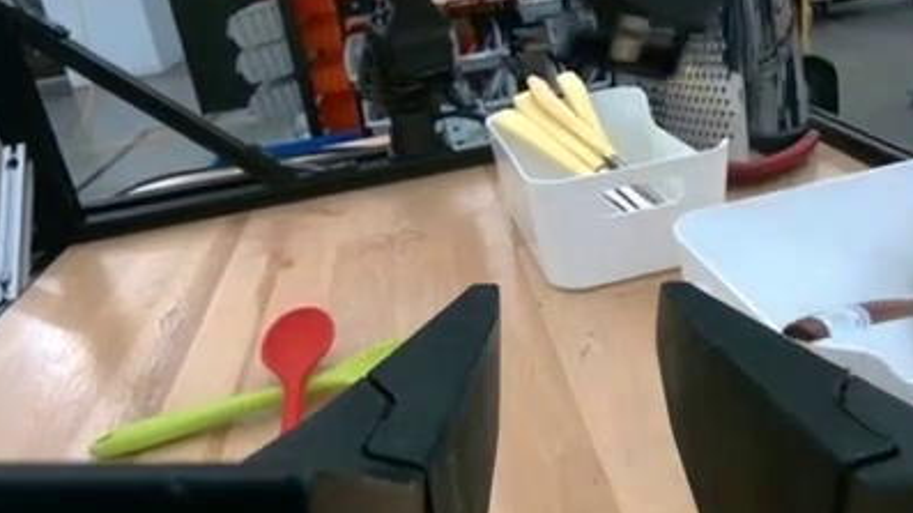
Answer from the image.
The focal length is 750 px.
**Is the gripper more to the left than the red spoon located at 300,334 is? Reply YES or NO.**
NO.

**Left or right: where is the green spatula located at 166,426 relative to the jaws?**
Left.

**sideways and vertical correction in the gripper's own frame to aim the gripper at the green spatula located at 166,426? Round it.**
19 centimeters left, then 21 centimeters down.

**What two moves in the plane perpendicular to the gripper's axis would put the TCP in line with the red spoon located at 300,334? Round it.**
13 centimeters left, then 18 centimeters down.

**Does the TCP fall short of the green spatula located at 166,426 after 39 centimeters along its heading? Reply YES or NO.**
NO.

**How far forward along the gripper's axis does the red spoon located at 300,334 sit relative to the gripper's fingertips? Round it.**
29 centimeters.

